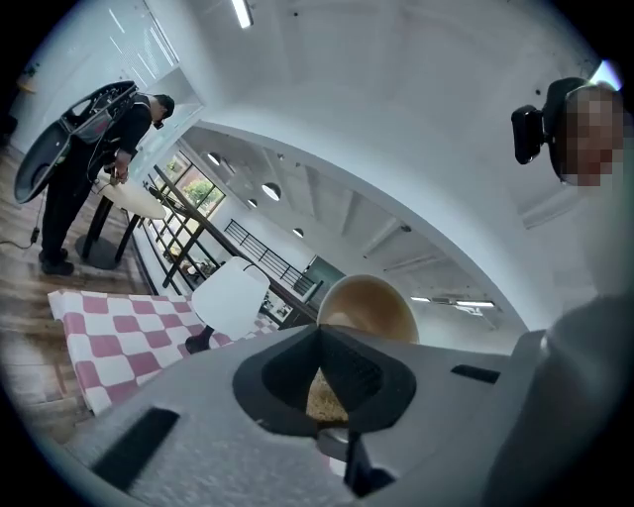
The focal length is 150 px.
Where along the depth axis is the surface at (305, 168), counting from the camera in m?

4.00 m

Please report the distance between the lens and the surface at (315, 182). Measure in m.

4.68 m

Need to know if the surface at (206, 319) is further from the camera than the surface at (333, 192).

No

What's the camera depth reading for the surface at (214, 164) in m?

4.66 m

How far off is the surface at (242, 302) from whoever took this picture in m?

0.37 m

What is the Euclidean distance between the surface at (305, 168) and the surface at (315, 182) in m?

0.74 m

How far does the camera sit from the surface at (237, 215) in m?

7.23 m

